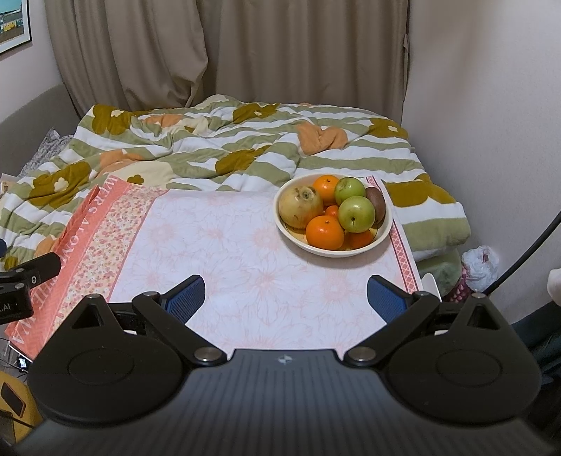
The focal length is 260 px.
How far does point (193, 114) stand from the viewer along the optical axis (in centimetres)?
119.9

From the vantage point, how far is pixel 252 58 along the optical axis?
126.2 cm

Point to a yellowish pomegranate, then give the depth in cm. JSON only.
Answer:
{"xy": [300, 207], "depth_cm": 39.7}

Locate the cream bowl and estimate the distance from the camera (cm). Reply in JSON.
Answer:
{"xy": [384, 230], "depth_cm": 39.7}

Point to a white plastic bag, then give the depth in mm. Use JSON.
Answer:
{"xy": [481, 263], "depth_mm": 666}

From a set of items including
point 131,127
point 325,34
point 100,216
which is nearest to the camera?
point 100,216

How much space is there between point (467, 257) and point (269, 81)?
1343 mm

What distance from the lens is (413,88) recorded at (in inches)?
43.28

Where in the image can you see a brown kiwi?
(376, 205)

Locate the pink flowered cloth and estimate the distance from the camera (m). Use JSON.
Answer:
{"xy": [228, 253], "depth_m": 0.410}

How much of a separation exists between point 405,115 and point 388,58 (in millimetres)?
354

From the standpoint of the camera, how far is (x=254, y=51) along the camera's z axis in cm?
122.6

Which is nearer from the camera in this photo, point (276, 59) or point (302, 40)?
point (302, 40)

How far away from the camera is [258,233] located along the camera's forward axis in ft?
1.434

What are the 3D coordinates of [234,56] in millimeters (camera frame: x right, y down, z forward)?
(-258, -944, 1217)

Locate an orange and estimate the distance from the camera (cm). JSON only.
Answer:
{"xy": [325, 232], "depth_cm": 37.4}

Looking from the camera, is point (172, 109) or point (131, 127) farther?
point (172, 109)

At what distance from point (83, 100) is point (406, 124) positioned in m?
2.033

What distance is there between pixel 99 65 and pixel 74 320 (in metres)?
1.797

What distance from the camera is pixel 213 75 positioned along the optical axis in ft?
4.233

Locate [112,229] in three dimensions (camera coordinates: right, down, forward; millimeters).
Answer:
(-337, 7, 448)

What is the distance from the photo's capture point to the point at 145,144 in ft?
3.270

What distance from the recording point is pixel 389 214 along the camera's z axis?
41.4 cm
